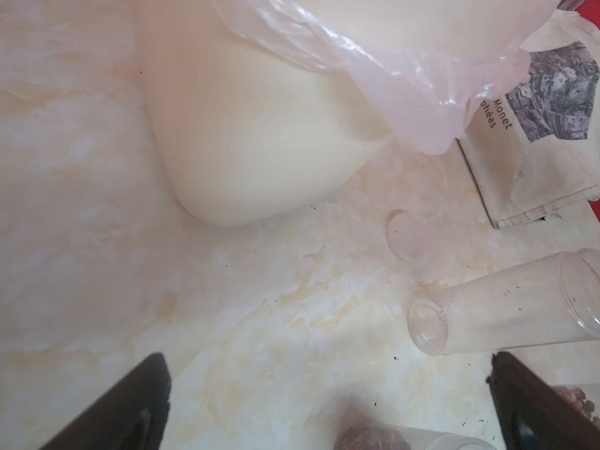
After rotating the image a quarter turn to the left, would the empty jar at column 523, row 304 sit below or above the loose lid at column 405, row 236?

above

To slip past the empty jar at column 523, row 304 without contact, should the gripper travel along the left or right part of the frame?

left

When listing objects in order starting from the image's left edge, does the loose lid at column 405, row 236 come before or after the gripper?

after

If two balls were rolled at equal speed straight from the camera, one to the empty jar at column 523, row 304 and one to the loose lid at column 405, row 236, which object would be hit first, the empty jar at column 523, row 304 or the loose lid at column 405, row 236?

the empty jar

